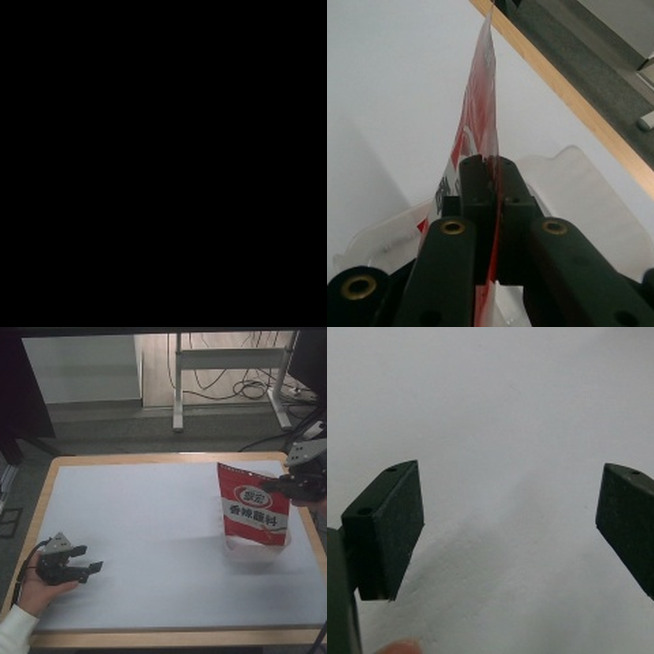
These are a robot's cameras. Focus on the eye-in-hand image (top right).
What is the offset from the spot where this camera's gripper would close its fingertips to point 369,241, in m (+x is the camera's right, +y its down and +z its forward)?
(-0.121, 0.074, 0.179)

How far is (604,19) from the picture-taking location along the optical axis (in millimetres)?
1684

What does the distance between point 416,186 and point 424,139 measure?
0.064 metres

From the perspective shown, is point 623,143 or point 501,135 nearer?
point 501,135

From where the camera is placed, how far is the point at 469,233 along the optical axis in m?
0.070

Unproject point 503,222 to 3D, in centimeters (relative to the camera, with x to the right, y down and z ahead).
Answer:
(0.3, 1.6, 7.9)

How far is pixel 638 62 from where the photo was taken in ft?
5.451

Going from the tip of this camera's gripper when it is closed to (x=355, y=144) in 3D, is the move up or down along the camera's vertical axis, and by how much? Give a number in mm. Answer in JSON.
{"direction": "up", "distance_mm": 28}

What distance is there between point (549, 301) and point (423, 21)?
0.497 meters

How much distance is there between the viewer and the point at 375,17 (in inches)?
17.55

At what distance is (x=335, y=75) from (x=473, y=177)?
1.203ft

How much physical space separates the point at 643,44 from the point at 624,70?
14.9cm

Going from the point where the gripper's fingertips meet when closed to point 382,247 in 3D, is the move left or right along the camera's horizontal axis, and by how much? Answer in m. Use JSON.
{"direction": "left", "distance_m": 0.108}

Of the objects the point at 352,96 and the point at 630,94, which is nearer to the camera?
the point at 352,96

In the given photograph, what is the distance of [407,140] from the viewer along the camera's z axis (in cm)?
35.9

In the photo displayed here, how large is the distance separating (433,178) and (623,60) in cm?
166.1

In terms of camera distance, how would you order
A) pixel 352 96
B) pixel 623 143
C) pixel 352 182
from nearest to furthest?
pixel 352 182, pixel 352 96, pixel 623 143

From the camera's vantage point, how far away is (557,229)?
0.074 metres

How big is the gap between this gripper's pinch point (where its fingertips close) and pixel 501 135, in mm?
293

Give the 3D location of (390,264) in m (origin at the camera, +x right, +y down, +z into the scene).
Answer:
(-0.101, 0.102, 0.288)

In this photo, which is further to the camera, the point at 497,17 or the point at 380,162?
the point at 497,17

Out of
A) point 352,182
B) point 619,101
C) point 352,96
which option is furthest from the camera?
point 619,101

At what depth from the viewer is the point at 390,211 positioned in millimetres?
313

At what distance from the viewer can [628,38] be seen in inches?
65.08

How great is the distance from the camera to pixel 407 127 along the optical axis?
368mm

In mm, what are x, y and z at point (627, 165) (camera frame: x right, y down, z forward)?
(194, 3, 445)

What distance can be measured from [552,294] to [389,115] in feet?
1.156
